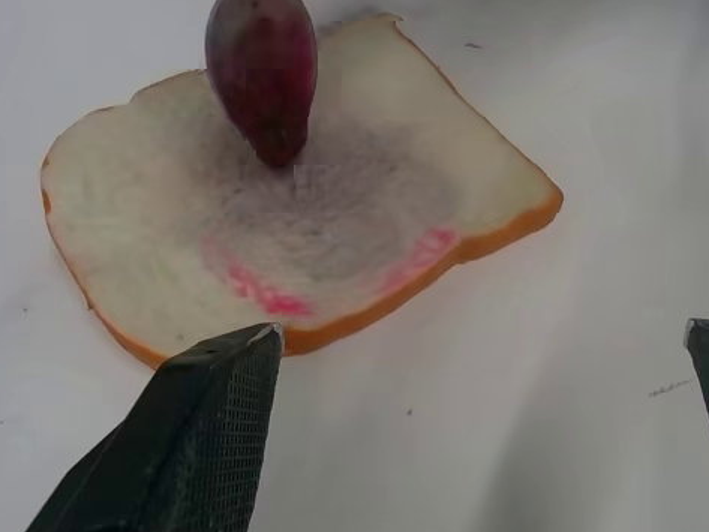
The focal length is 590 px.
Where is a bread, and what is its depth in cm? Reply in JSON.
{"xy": [189, 243], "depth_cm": 15.6}
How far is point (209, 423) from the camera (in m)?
0.071
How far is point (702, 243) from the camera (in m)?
0.201
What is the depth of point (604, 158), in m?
0.214
